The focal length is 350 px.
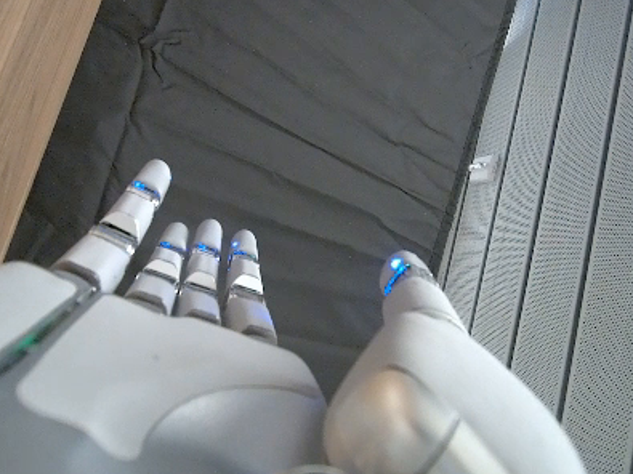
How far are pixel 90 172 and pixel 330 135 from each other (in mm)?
478

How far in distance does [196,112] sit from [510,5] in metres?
0.891

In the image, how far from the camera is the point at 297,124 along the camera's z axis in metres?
0.733

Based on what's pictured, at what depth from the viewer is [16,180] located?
0.373 meters

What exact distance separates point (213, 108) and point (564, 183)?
149.4cm

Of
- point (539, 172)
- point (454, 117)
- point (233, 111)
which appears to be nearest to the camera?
point (233, 111)

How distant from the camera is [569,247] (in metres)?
1.478

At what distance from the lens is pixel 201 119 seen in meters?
0.622

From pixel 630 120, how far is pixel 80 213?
5.812ft

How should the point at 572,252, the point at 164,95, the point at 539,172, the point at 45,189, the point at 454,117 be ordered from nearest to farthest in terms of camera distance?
the point at 45,189 → the point at 164,95 → the point at 454,117 → the point at 572,252 → the point at 539,172

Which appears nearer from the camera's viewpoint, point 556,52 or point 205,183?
point 205,183

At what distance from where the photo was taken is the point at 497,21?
988mm

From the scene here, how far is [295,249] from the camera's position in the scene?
29.31 inches

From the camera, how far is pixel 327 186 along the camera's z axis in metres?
0.778

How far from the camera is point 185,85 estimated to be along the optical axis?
0.603m

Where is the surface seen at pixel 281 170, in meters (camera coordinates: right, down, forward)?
(-0.077, -0.126, 0.718)

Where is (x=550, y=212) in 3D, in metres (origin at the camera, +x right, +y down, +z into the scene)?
(0.924, -0.095, 1.579)

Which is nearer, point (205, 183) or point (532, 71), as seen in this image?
point (205, 183)

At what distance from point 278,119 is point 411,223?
15.90 inches

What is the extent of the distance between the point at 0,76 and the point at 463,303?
72.56 inches

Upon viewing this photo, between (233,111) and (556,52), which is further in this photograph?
(556,52)

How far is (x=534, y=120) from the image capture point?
5.806ft

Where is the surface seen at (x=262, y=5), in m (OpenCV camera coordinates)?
(-0.110, -0.418, 0.677)
